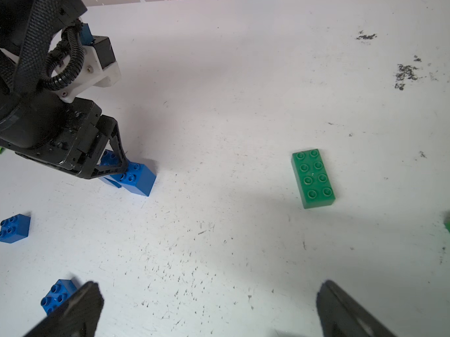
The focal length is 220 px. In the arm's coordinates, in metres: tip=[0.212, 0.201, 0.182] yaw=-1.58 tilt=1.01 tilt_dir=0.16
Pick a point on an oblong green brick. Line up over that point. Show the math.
Oblong green brick: pixel (313, 178)
Going straight down, the gripper lands at: (251, 300)
Offset right in the picture ≈ 0.085 m
Offset up in the picture ≈ 0.116 m
Picture right, in the arm's axes = (cos(yaw), sin(yaw)) = (cos(-1.58), sin(-1.58)) = (-0.009, -1.000)
Picture up, in the arm's axes = (-sin(yaw), cos(yaw)) = (1.000, -0.009)
Move = offset right * picture right + offset up * picture up = 0.085 * (-0.009, -1.000) + 0.116 * (1.000, -0.009) = (0.115, -0.086) m
Target = tip + move = (0.212, 0.201) + (0.115, -0.086) = (0.327, 0.115) m
Length of the move = sqrt(0.115^2 + (-0.086)^2) = 0.144 m
Lined up before the move (within 0.02 m)? 0.144 >= 0.02, so no
